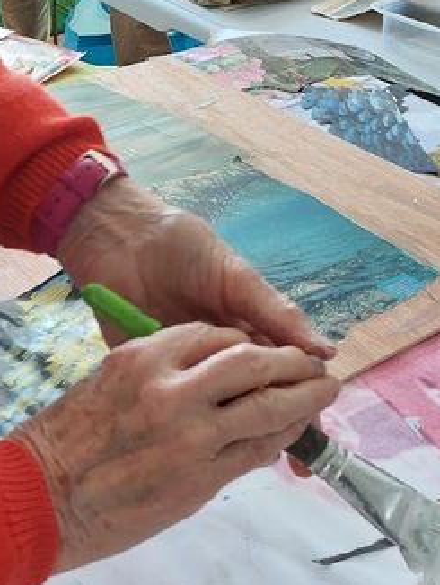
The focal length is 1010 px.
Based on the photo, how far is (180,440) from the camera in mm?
479

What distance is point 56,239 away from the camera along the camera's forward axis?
2.26 ft

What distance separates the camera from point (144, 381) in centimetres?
49

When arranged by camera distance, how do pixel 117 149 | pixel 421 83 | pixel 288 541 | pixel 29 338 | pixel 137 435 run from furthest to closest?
pixel 421 83 → pixel 117 149 → pixel 29 338 → pixel 288 541 → pixel 137 435

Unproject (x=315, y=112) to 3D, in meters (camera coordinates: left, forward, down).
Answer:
(-0.10, 1.14, -0.19)

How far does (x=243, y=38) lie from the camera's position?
1.31 meters

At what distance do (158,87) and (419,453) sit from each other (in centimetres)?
60

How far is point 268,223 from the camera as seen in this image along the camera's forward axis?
3.01 feet

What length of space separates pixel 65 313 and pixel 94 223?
0.47 ft

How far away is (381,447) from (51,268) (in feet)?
1.05

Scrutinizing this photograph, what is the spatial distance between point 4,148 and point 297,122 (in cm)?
49

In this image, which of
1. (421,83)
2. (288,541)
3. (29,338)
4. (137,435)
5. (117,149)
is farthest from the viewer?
(421,83)

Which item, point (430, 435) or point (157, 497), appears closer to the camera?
point (157, 497)

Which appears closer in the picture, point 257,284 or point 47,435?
point 47,435

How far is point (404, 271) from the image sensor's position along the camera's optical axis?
0.87m

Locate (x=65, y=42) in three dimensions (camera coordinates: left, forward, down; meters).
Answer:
(0.46, 3.06, -0.74)

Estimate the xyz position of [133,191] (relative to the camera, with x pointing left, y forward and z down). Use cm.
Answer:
(6, 69, -7)

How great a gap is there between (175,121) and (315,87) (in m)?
0.20

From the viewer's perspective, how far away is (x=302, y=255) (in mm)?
882

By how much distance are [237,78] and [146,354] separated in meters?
0.76

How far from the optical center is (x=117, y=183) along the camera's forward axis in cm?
68

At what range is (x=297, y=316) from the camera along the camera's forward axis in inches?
25.1
